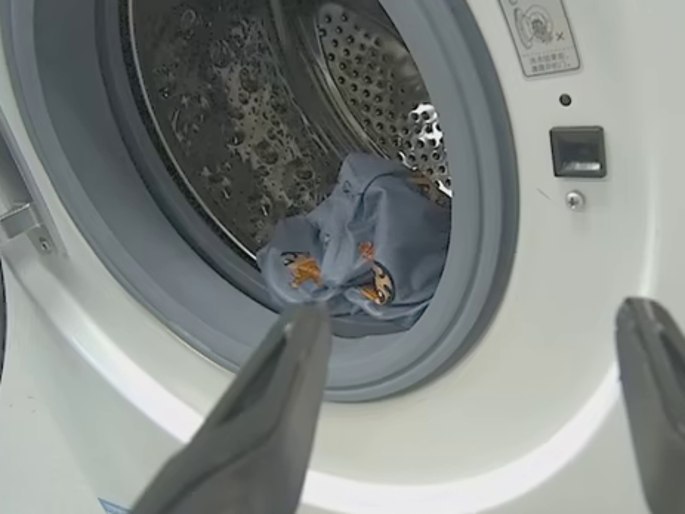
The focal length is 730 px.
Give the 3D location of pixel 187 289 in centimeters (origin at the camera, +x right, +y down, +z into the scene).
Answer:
(-10.6, 2.2, 53.4)

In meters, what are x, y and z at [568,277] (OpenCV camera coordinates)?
(0.105, 0.010, 0.331)

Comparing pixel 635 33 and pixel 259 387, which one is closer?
pixel 259 387

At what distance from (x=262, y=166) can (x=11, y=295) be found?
0.261m

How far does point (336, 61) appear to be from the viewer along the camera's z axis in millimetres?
777

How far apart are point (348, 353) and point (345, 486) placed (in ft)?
0.336

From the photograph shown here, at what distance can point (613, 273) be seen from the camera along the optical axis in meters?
0.313

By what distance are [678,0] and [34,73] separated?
0.388 meters

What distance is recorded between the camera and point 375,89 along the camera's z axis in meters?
0.761

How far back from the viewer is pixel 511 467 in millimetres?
408

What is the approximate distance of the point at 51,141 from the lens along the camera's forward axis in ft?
1.646

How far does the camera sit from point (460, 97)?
0.312 m

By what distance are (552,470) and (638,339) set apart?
30.7 centimetres

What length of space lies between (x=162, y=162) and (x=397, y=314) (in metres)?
0.215

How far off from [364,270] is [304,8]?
0.386m

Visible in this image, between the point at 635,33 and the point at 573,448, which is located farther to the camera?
the point at 573,448

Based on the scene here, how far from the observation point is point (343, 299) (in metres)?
0.521

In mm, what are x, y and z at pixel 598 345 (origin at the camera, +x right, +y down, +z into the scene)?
(121, 43, 338)

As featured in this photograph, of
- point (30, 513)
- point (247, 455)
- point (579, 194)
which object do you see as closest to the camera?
point (247, 455)

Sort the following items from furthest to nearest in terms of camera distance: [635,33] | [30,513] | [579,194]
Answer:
[30,513] > [579,194] > [635,33]

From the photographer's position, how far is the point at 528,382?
14.88 inches

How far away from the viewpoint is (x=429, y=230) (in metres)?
0.487

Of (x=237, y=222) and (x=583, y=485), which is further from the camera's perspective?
(x=237, y=222)
